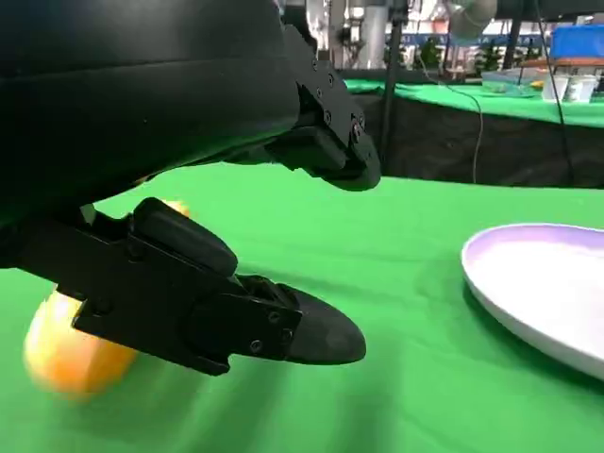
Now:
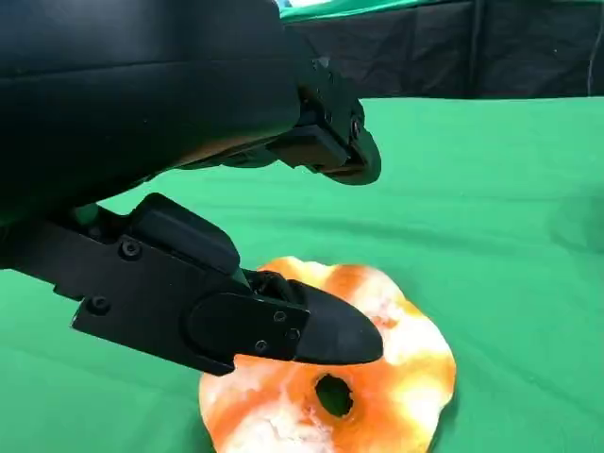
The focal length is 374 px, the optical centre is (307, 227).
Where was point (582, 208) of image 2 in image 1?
[443, 269]
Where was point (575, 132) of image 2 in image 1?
[448, 210]
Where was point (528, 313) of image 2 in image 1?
[388, 350]
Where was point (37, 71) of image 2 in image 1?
on the gripper
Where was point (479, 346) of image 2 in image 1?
[345, 376]
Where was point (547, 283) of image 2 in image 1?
[407, 327]
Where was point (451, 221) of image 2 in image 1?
[340, 274]
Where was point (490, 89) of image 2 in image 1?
[398, 169]
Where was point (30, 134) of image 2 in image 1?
on the gripper
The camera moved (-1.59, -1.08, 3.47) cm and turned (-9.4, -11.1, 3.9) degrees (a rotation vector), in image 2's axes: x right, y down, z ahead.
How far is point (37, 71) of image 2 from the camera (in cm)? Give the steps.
Match in image 1: it moves with the camera, so can't triangulate
Depth ≈ 5.1 cm
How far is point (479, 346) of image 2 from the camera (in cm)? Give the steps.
Match in image 1: (345, 376)
Lens distortion: small
Without the rotation = (345, 376) rotated by (9.4, 11.1, -3.9) degrees = (425, 308)
Parallax in x = 425 − 479 = -54 px
Pixels from centre = 425 − 307 = 118 px
Depth = (focal length × move right − pixels from centre × move ahead) ÷ parallax = (374 × (-1.59) − 118 × 3.47) ÷ (-54) = (-594.66 − 409.46) ÷ (-54) = -1004.12 ÷ (-54) = 18.6 cm
